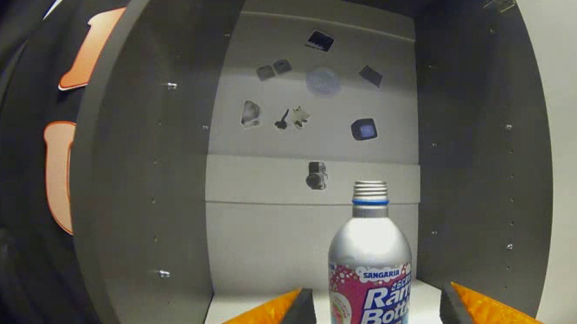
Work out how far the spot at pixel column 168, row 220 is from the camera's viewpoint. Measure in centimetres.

About 24.7 centimetres

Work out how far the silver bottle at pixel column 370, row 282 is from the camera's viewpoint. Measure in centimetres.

About 16.7 centimetres

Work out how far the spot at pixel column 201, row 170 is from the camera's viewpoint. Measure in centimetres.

About 39.9 centimetres

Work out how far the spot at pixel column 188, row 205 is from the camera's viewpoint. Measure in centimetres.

About 32.2 centimetres

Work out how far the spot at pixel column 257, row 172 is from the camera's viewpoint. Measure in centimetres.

About 43.2 centimetres

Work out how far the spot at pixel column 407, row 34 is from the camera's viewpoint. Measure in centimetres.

About 50.5 centimetres

